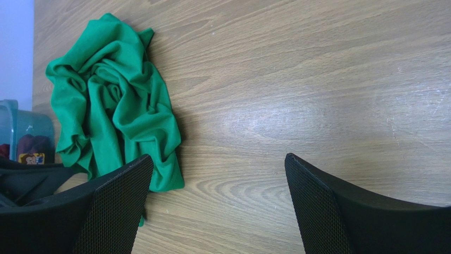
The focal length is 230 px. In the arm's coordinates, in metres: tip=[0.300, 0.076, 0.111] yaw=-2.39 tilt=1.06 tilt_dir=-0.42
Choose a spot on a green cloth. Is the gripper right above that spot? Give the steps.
Green cloth: pixel (127, 124)
Going straight down, the gripper lands at: (278, 153)
Offset right in the picture ≈ -0.182 m
Offset up in the picture ≈ 0.038 m
Picture right, in the arm's axes = (cos(yaw), sin(yaw)) = (cos(-2.39), sin(-2.39)) = (-0.731, -0.683)
Picture up, in the arm's axes = (-sin(yaw), cos(yaw)) = (0.683, -0.731)
Move = offset right × picture right + offset up × picture up = -0.182 × (-0.731, -0.683) + 0.038 × (0.683, -0.731) = (0.159, 0.097) m
New position = tip + move = (0.300, 0.076) + (0.159, 0.097) = (0.459, 0.173) m
Length of the move = √(0.159² + 0.097²) = 0.186 m
Lined up (within 0.02 m)? 0.186 ≥ 0.02, so no
